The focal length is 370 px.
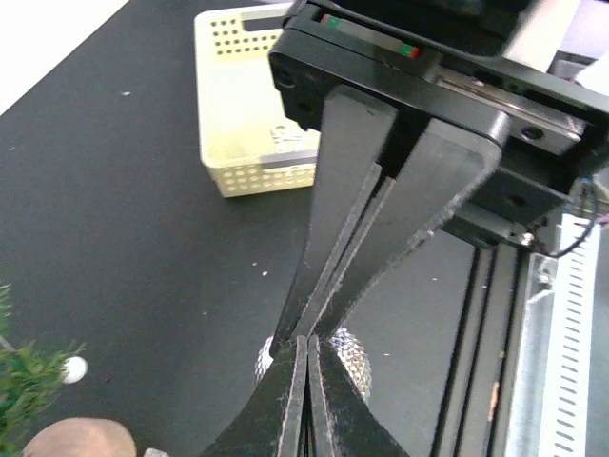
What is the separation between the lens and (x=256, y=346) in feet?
1.308

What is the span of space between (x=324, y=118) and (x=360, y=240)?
0.118 feet

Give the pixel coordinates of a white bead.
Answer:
(71,367)

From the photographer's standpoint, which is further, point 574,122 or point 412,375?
point 412,375

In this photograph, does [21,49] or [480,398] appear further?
[21,49]

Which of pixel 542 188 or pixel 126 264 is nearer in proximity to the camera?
pixel 542 188

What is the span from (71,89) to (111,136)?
138mm

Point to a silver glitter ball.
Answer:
(347,357)

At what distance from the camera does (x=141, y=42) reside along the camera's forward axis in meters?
0.652

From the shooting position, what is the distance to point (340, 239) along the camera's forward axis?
0.106 meters

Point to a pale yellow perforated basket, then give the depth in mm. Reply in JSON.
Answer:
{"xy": [248, 114], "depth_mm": 559}

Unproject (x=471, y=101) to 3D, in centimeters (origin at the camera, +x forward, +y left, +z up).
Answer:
(9.8, -4.4, 3.4)

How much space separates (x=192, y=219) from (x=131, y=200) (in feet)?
0.296

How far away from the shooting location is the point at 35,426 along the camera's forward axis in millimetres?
363

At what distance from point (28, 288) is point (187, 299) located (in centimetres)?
19.1

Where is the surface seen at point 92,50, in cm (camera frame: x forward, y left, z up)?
(64.0, 36.9, 31.3)

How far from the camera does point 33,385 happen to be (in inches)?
6.57

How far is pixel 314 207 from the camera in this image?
107 mm

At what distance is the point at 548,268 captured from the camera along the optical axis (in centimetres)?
44.3

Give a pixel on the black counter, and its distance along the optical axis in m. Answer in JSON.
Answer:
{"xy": [144, 210], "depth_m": 0.481}

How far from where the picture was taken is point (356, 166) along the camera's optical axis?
0.104 metres
